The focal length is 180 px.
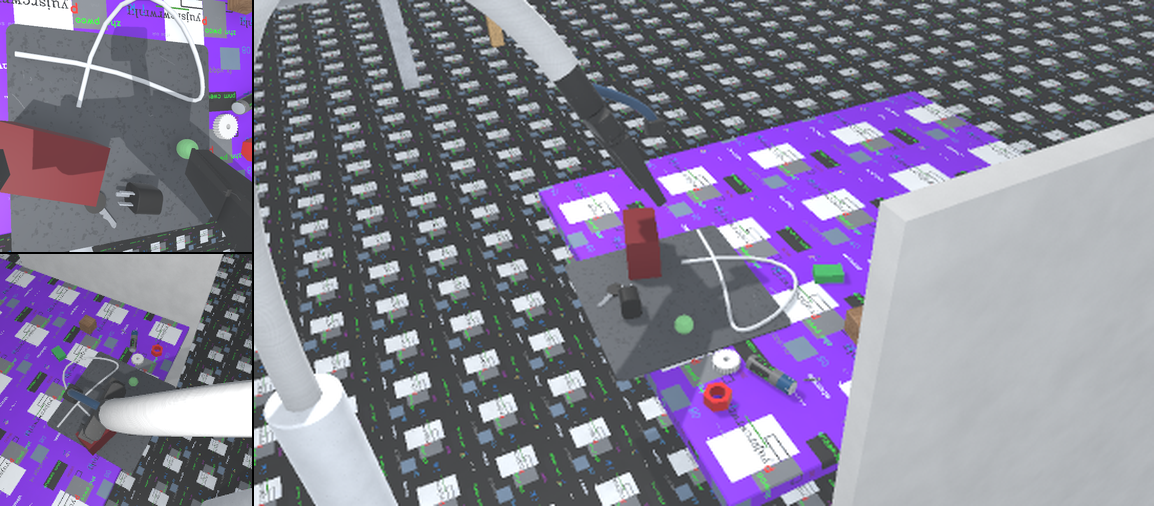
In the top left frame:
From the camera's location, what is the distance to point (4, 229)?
0.574ft

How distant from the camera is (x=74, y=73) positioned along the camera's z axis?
0.662 feet

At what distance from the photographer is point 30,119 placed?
0.598ft

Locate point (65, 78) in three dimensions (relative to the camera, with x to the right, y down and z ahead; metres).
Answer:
(-0.072, -0.056, 0.198)

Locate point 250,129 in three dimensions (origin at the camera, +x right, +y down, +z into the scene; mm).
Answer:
(193, 5, 321)

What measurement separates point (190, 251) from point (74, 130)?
1473 mm

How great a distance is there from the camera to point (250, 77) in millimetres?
320

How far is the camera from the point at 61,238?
19.7 centimetres

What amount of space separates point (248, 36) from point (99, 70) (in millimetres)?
260

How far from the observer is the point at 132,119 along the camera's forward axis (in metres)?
0.233

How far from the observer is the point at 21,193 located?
0.121 metres

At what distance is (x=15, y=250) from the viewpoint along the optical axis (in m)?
0.177

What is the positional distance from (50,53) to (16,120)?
0.085 m

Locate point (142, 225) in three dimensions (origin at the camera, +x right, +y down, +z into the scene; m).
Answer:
(0.018, 0.131, 0.240)

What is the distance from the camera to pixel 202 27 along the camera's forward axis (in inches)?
11.06

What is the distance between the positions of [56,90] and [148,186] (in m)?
0.158
